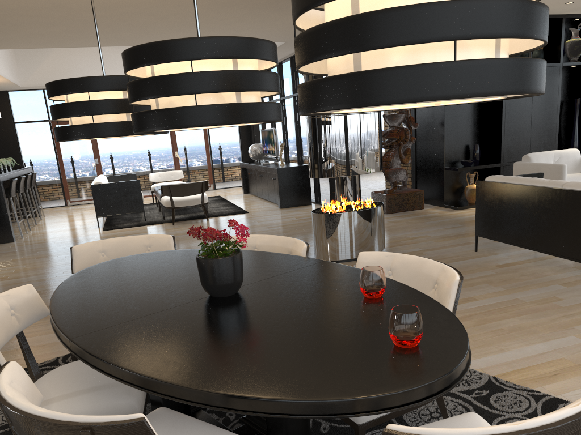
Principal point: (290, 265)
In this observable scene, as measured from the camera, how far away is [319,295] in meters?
1.90

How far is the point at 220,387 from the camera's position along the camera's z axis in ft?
4.17

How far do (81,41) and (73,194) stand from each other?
6.25 m

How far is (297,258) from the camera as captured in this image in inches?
97.6

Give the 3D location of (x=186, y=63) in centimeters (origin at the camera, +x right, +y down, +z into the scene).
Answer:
(-33, -64, 159)

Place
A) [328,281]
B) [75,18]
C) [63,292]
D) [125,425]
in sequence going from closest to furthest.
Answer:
[125,425], [328,281], [63,292], [75,18]

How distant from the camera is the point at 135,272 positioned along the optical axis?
2.47 m

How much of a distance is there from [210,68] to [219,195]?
10328mm

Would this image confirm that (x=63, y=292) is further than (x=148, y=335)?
Yes

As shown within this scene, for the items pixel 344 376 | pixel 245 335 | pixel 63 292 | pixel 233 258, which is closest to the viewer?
pixel 344 376

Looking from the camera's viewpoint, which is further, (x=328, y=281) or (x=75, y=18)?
(x=75, y=18)

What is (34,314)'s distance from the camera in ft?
7.39

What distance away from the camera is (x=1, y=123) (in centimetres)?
1141

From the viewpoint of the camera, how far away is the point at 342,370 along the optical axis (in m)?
1.31

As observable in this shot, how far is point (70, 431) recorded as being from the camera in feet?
3.65

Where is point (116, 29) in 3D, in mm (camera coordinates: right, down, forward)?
(-2137, -2902, 6156)

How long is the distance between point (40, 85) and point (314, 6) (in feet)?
39.4

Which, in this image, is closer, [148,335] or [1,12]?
[148,335]

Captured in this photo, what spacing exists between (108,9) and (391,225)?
14.1 feet

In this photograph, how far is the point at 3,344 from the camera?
204 centimetres

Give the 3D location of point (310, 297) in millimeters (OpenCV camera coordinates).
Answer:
(76, 122, 1892)

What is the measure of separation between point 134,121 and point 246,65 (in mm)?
422

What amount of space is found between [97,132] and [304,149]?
779 cm
